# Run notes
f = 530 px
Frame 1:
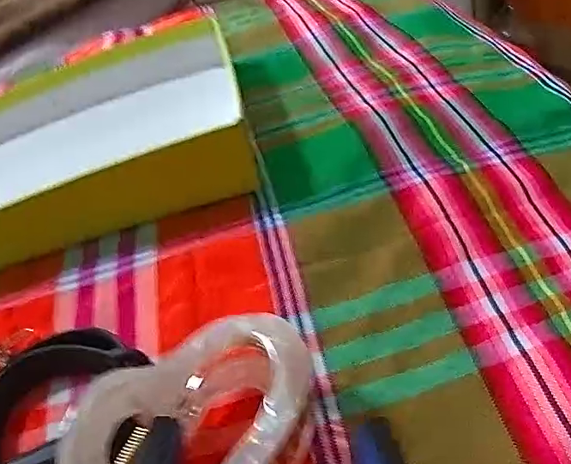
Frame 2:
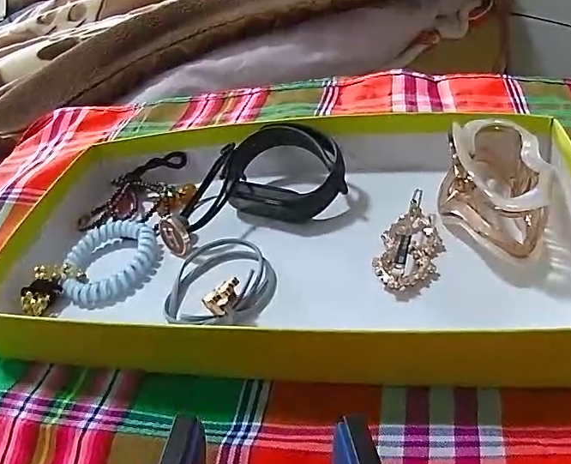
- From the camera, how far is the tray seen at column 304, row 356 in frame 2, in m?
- 0.174 m
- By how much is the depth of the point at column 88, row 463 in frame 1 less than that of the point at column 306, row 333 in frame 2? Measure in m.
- 0.064 m
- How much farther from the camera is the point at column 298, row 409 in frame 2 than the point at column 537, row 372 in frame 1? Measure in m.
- 0.046 m
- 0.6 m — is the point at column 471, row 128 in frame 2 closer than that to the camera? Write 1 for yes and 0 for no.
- 1
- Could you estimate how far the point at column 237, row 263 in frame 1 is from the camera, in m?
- 0.191 m
